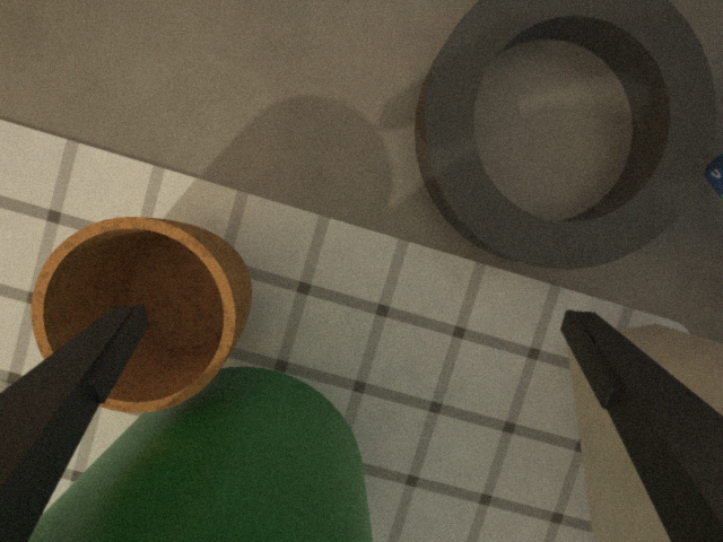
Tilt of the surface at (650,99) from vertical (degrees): 0 deg
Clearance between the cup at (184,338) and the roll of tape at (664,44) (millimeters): 79 mm
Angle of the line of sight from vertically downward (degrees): 6 deg
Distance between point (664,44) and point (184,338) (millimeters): 219 mm
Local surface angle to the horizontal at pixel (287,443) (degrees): 90 deg
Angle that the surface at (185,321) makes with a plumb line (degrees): 90 deg
